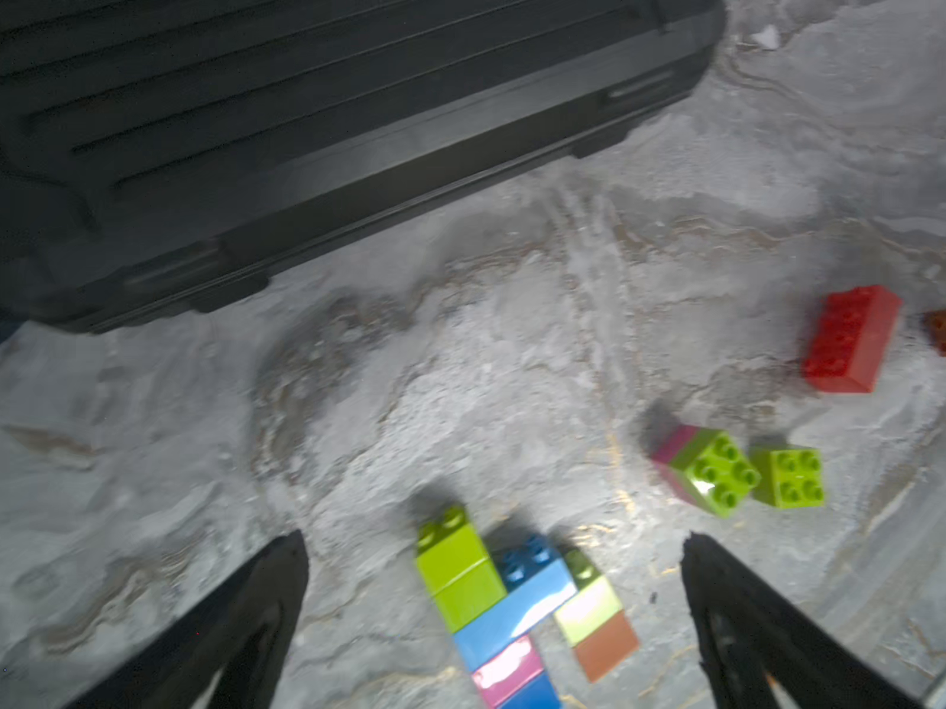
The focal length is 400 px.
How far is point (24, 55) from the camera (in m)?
0.154
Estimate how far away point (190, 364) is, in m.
0.220
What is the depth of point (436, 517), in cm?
22.7
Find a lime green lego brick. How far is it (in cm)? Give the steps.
Pixel: (586, 611)
Opposite edges: (558, 608), (604, 575)
Span in pixels = sqrt((604 - 558)^2 + (608 - 575)^2) = 57 px
Physical span: about 2.8 cm
Depth = focal length * physical span / span in pixels = 400 * 2.8 / 57 = 19.6 cm
